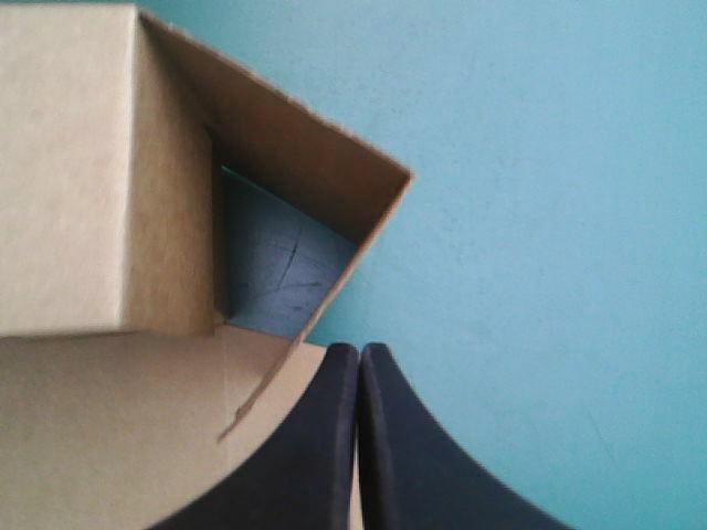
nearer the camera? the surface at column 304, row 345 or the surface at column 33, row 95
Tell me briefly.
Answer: Pretty sure it's the surface at column 33, row 95.
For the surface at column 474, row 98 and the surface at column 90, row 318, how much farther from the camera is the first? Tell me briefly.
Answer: Around 0.228 metres, I think.
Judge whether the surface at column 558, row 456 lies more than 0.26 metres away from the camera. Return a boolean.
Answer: true
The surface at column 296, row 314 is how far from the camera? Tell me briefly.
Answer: 0.347 metres from the camera.
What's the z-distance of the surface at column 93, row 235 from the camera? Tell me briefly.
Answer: The surface at column 93, row 235 sits about 0.157 metres away.
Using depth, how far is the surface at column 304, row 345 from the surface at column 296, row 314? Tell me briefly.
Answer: I'd say 0.020 metres.
